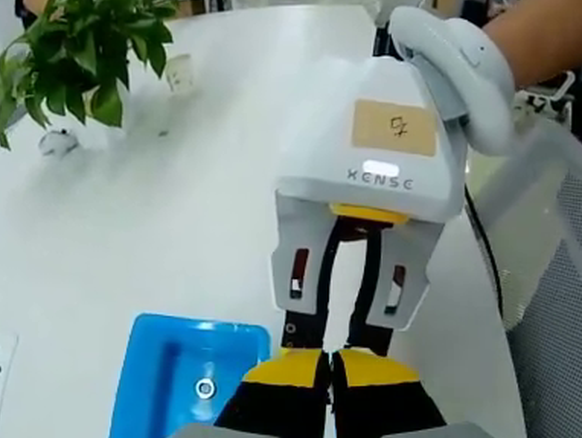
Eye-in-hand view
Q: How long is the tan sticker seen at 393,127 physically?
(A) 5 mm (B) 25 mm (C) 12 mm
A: B
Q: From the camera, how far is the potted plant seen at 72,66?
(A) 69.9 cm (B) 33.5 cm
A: B
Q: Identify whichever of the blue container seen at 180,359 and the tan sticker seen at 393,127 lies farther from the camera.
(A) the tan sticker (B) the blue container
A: B
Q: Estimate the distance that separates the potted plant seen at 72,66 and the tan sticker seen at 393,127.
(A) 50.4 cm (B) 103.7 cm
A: A
